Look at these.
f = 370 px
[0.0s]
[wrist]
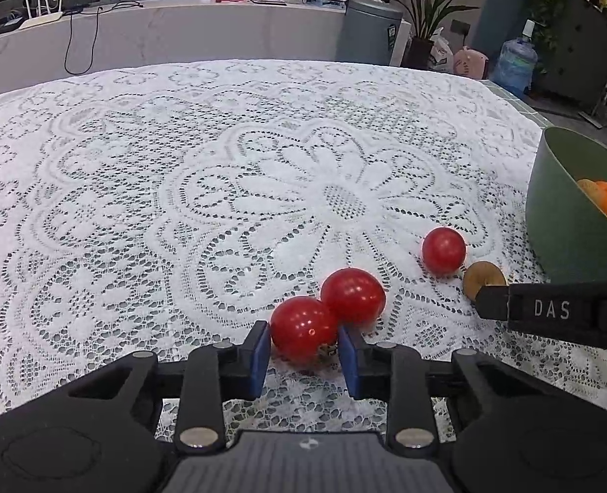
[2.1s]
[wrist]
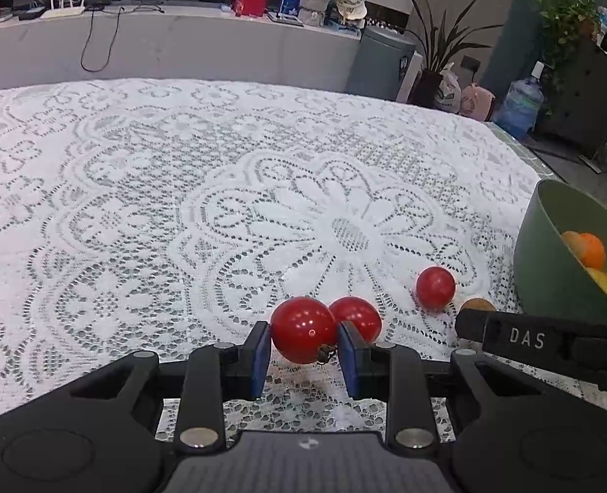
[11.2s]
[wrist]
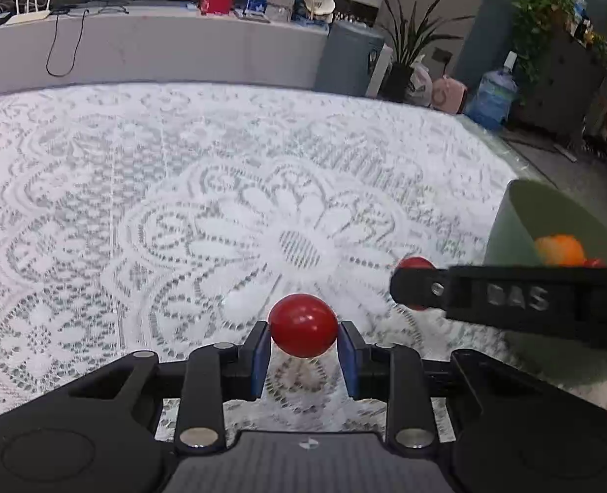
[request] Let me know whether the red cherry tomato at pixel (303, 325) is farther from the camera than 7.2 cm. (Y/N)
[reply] Y
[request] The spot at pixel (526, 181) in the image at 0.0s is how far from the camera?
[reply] approx. 34.0 cm
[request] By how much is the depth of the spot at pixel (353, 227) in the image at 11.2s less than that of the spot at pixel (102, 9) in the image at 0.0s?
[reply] 85.3 cm
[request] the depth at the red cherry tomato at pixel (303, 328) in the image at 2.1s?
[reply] approx. 14.6 cm
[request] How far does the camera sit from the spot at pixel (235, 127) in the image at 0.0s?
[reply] approx. 31.3 cm
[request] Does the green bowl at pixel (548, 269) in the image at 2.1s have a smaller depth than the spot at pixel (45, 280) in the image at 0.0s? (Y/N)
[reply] N
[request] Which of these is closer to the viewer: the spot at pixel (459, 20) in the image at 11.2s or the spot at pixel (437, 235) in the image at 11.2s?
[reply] the spot at pixel (437, 235) in the image at 11.2s
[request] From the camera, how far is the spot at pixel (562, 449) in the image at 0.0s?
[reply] approx. 4.7 cm
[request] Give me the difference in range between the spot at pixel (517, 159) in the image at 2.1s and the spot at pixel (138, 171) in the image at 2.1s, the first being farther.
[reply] approx. 27.0 cm
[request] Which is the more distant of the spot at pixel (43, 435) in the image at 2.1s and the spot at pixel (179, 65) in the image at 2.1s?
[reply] the spot at pixel (179, 65) in the image at 2.1s
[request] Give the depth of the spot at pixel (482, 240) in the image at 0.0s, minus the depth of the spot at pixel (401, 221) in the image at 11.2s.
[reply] -7.2 cm
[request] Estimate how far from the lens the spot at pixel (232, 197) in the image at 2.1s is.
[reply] approx. 28.6 cm
